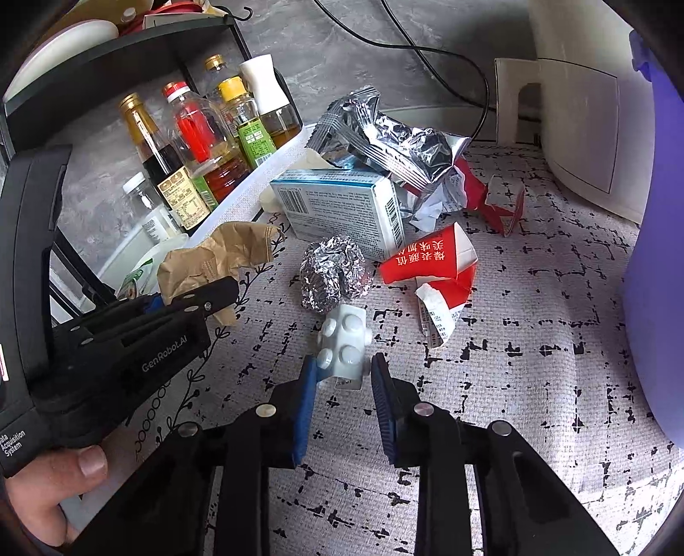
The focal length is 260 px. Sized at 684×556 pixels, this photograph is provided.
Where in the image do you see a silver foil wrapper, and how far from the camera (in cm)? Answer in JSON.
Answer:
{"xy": [384, 137], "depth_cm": 12.9}

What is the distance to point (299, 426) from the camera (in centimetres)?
7.4

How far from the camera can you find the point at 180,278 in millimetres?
139

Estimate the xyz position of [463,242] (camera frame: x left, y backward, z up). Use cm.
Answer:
(-6.8, -13.5, 2.9)

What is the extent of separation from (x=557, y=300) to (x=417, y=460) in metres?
0.130

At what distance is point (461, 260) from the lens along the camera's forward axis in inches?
5.54

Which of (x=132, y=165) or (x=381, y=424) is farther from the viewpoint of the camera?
(x=132, y=165)

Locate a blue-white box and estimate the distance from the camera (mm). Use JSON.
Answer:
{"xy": [342, 205], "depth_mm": 164}

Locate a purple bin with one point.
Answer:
[658, 239]

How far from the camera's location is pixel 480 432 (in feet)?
0.225

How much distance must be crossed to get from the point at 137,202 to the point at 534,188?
520 mm

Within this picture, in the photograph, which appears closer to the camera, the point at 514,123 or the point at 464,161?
the point at 464,161

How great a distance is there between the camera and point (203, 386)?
15.8cm

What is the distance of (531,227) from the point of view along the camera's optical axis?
0.163 metres

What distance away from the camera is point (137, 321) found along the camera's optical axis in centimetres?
8.6

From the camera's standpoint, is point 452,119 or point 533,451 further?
point 452,119

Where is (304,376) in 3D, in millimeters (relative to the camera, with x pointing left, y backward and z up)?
(15, -103, -34)

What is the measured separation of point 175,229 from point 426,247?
379 millimetres

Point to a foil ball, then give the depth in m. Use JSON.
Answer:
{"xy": [331, 273], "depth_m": 0.150}

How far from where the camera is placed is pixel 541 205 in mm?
176

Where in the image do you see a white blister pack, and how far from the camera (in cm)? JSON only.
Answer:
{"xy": [344, 342], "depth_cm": 12.4}

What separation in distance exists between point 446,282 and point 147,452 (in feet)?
0.802

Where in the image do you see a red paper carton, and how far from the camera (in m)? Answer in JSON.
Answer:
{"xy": [431, 261], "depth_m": 0.148}
